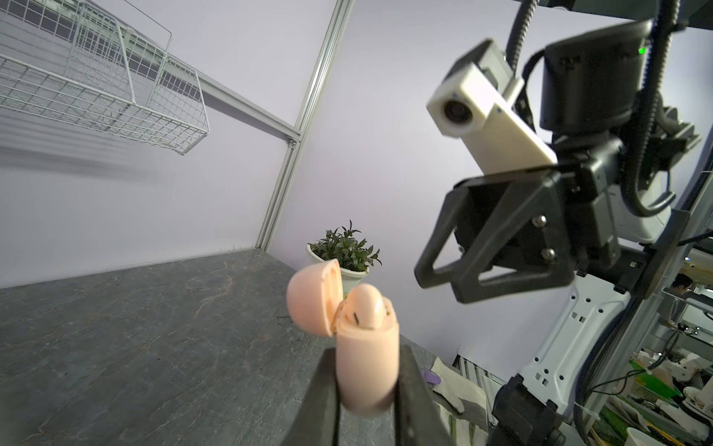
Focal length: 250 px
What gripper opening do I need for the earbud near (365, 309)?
0.014 m.
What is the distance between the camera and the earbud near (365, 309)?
0.077 m.
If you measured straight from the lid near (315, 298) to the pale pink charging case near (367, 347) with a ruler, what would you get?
0.022 m.
